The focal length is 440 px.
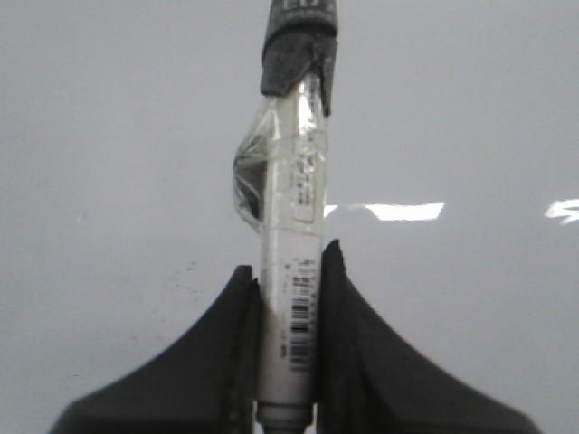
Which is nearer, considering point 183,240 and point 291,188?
point 291,188

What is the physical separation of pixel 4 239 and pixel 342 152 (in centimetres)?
23.9

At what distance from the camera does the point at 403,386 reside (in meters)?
0.067

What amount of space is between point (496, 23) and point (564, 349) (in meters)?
0.241

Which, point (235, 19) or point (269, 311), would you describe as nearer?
point (269, 311)

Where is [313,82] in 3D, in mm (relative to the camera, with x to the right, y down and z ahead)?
(6, -31, 119)

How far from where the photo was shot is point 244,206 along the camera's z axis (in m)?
0.130

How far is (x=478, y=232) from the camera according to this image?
0.319 metres

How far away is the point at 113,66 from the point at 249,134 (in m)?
0.236

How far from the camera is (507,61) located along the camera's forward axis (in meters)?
0.333

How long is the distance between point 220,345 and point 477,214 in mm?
281

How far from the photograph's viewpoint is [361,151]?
320 mm

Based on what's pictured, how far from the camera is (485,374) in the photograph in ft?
1.014

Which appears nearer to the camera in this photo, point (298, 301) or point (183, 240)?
point (298, 301)

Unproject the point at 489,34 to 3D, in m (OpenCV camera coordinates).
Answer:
(0.149, -0.121, 0.334)

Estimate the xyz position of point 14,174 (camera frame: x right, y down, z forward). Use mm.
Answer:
(-189, -15, 307)

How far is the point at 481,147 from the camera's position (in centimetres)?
32.6

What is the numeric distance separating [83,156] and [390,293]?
23.3cm

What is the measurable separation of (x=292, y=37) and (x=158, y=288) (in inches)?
9.05

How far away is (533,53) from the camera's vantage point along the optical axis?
1.096 ft

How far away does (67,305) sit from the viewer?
0.299 metres
